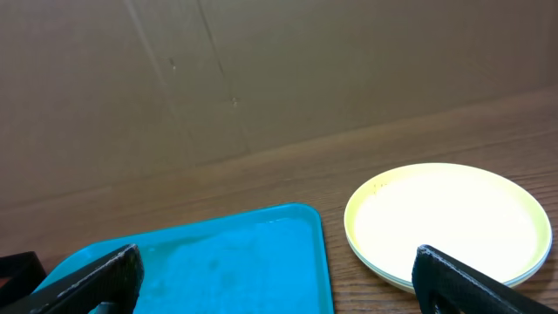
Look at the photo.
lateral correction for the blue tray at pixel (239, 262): left
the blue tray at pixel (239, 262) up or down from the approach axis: down
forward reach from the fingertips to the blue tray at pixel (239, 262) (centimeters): 19
